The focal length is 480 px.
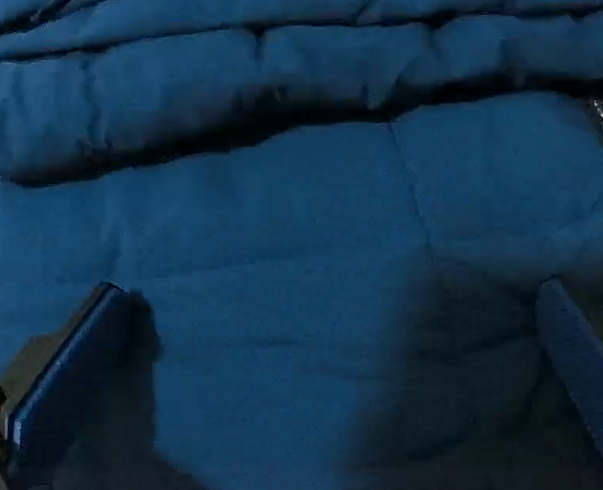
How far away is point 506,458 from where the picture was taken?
0.289 ft

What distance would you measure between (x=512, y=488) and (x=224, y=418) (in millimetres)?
62

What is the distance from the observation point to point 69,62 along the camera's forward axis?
0.390 ft

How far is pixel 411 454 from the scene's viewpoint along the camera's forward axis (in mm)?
91

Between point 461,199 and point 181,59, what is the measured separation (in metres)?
0.08

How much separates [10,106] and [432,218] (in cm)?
12.0

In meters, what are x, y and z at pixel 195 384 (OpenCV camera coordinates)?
(-0.023, 0.031, 0.103)

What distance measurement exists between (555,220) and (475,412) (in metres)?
0.05

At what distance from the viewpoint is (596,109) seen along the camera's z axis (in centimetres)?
11.9

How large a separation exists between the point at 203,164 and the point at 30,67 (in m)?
0.06

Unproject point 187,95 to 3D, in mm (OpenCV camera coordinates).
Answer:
(-29, -37, 115)

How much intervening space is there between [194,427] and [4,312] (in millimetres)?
61

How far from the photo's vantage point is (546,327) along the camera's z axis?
96 mm

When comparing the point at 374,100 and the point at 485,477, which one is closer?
the point at 485,477

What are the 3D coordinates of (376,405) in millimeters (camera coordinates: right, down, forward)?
(15, 34, 96)

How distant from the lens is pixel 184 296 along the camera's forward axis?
0.365 feet

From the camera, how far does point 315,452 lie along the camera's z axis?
0.305 feet

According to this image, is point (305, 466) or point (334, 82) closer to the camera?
point (305, 466)

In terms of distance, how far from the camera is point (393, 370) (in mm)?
99

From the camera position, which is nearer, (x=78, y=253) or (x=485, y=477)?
(x=485, y=477)

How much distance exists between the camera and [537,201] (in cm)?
10.8
